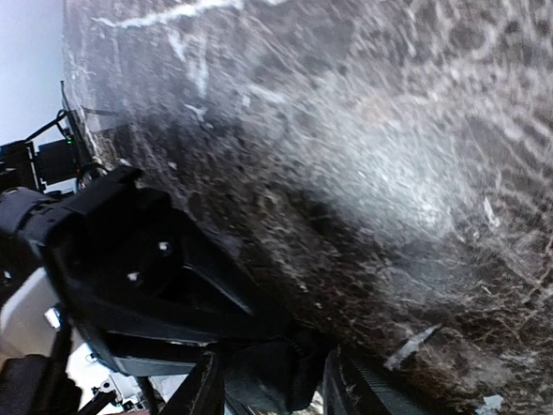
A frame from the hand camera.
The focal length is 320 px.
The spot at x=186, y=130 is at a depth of 14.8 cm.
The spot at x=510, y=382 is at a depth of 6.1 cm.
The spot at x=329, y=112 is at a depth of 8.4 cm.
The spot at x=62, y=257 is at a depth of 10.8 cm.
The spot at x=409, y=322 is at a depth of 8.4 cm.
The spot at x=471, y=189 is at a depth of 6.1 cm.
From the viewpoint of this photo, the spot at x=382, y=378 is 9.4 cm away.
